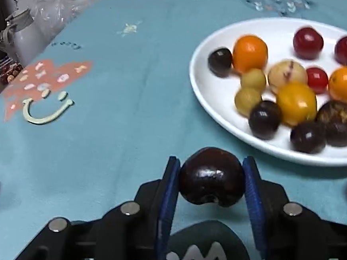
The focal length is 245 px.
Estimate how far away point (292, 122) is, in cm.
20.1
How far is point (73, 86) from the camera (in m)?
0.280
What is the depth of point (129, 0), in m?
0.540
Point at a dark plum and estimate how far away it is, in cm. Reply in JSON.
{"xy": [211, 182], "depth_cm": 10.7}
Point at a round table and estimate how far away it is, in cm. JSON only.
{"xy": [115, 103], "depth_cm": 25.5}
